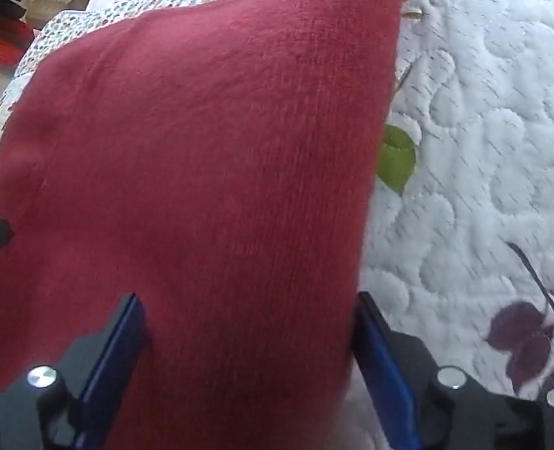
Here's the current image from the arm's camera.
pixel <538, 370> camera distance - 0.128 meters.
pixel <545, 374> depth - 0.127 meters.
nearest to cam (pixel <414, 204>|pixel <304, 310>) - Pixel <304, 310>.
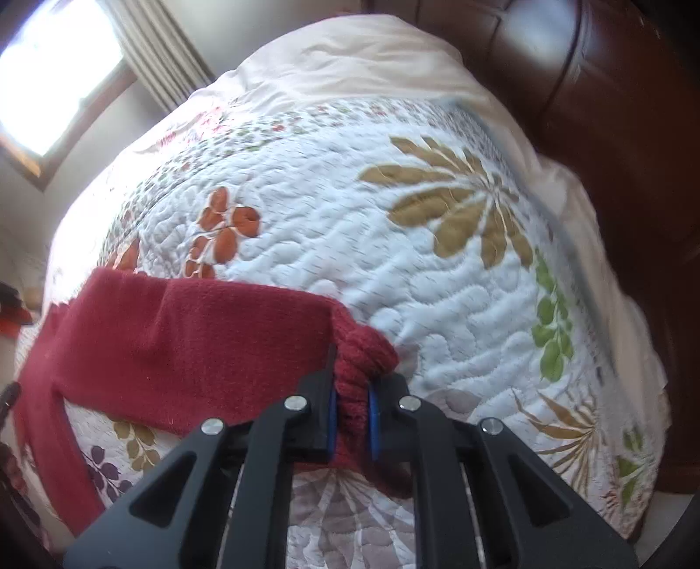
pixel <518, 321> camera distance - 0.138 meters.
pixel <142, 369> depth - 0.183 meters.
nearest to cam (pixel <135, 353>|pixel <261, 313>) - Pixel <261, 313>.
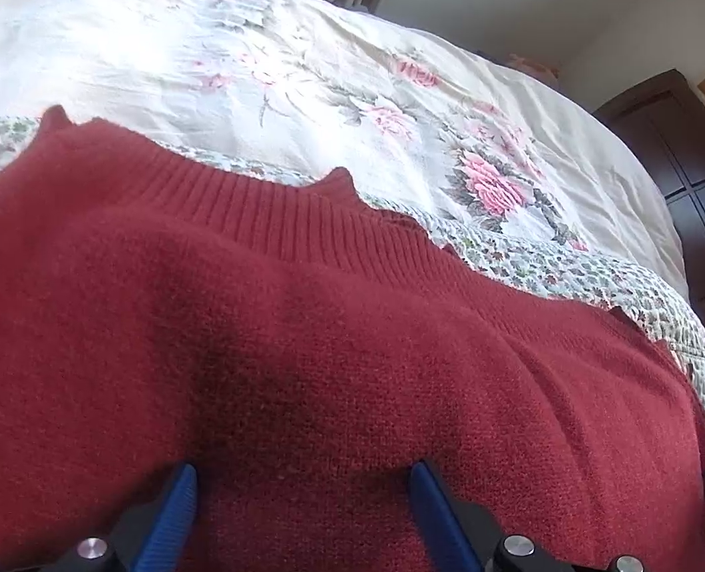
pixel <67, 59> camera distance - 0.467 meters.
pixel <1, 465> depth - 0.067 meters.
